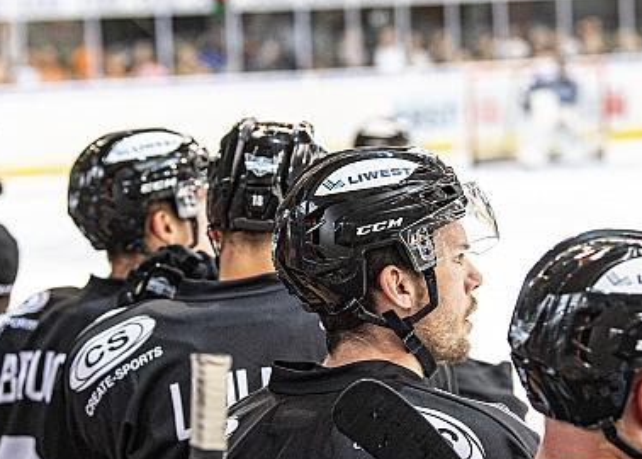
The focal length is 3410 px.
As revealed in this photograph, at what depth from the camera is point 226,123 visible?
33.5 m

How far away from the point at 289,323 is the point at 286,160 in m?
0.47

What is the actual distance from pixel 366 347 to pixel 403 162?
26 centimetres

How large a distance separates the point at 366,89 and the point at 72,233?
965cm

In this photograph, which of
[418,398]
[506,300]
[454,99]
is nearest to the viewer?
[418,398]

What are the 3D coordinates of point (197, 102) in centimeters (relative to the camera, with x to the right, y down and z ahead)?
(-120, -124, 3344)

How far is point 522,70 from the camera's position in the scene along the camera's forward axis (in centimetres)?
3363

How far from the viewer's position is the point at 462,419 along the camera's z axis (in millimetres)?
4172

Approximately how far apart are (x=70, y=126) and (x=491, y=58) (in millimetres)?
5647

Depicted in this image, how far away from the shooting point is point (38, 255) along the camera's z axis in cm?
2241

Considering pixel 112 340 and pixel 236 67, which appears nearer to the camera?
pixel 112 340

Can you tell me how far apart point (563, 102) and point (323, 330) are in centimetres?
2772

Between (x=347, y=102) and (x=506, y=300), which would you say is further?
(x=347, y=102)

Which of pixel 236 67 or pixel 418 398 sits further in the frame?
pixel 236 67

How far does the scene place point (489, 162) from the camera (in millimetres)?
32880

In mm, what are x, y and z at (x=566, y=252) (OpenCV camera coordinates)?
(257, 24, 3569)

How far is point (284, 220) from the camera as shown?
15.0 feet

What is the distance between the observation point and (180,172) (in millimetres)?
6446

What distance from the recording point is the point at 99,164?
21.2 ft

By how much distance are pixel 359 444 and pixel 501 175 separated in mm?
27152

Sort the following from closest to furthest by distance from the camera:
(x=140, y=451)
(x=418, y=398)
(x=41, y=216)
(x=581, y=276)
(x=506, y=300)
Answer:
(x=581, y=276)
(x=418, y=398)
(x=140, y=451)
(x=506, y=300)
(x=41, y=216)

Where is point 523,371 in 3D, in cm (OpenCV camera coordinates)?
(22, 15, 362)

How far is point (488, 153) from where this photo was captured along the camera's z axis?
32993 mm
